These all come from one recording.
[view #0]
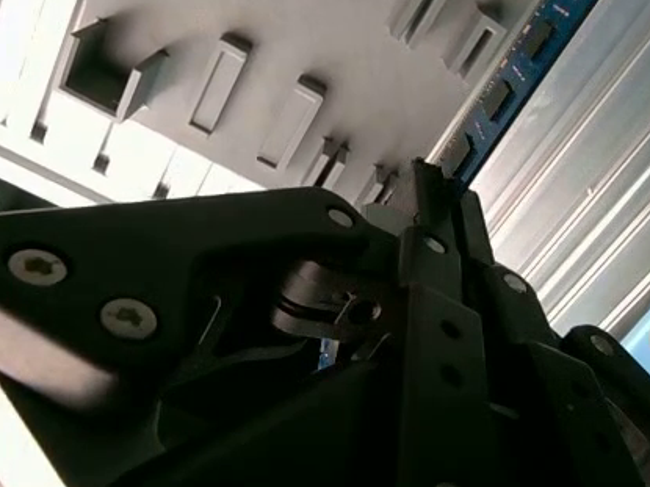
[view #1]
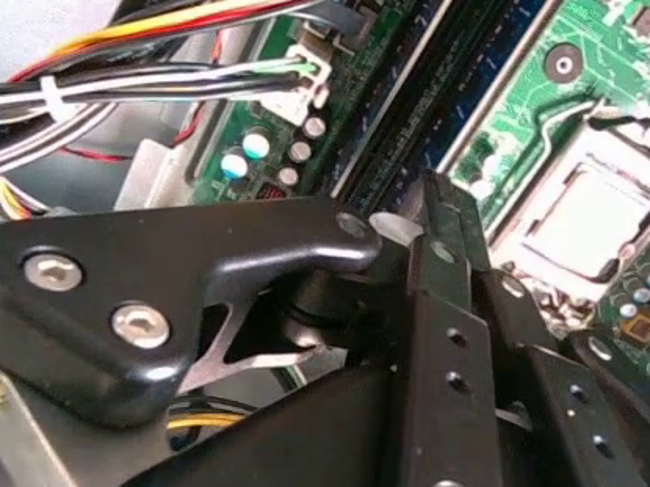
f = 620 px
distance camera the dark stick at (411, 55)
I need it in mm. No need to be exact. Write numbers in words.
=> One hundred fifty-four millimetres.
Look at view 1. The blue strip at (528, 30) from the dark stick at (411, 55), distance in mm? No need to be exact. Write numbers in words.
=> Thirty-three millimetres.
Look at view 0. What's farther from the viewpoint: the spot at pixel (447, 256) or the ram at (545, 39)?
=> The ram at (545, 39).
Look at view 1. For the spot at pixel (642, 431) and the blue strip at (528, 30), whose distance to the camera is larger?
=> The blue strip at (528, 30).
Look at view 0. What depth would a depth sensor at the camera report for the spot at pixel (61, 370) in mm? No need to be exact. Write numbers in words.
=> Seventy-three millimetres.
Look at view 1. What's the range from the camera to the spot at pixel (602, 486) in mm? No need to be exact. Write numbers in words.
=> Seventy-four millimetres.
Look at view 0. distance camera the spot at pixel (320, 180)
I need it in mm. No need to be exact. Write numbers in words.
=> Three hundred seventy-five millimetres.
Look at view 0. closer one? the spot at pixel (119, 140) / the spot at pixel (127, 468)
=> The spot at pixel (127, 468).
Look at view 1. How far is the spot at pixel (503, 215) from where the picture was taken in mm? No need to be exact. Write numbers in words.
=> Two hundred millimetres.
